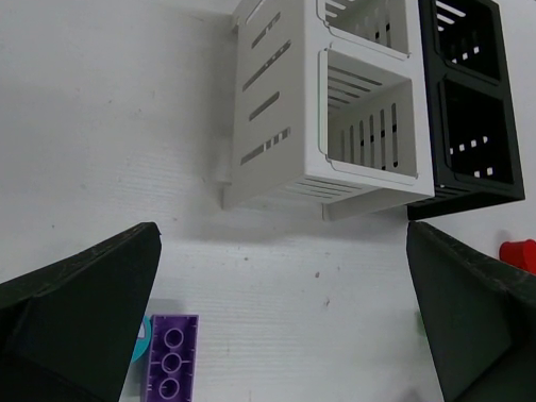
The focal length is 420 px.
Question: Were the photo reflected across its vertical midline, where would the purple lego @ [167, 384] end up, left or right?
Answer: right

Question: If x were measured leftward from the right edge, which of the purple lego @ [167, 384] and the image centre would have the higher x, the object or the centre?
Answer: the object

